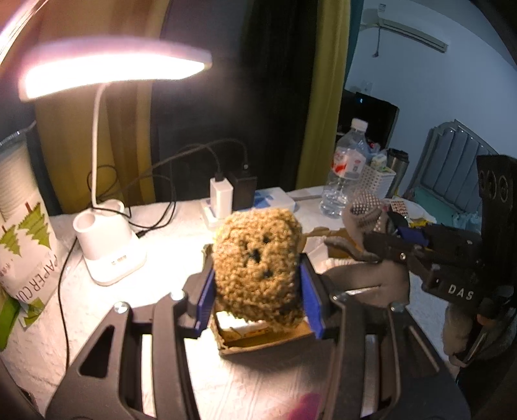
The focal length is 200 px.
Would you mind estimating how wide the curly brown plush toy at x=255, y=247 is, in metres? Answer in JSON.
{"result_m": 0.043}

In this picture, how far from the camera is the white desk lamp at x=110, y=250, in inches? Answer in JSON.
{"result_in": 9.2}

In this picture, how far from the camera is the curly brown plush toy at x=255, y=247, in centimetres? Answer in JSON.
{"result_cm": 10.0}

